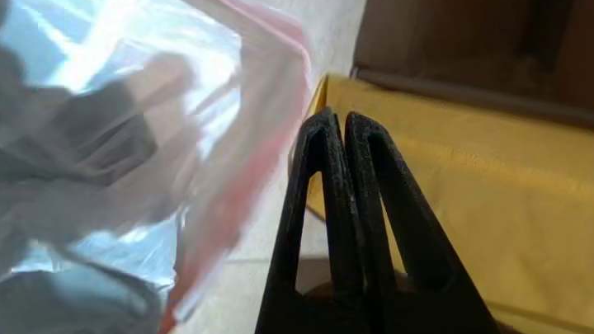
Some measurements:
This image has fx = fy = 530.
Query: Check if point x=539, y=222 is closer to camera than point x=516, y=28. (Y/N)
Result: Y
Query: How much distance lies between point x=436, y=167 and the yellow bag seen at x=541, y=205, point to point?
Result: Approx. 0.097 m
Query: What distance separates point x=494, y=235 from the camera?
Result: Approx. 0.434 m
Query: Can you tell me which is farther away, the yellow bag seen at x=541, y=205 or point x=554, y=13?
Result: Point x=554, y=13
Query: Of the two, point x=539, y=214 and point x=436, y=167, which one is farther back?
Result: Point x=436, y=167
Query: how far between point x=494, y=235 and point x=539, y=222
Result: Approx. 0.039 m
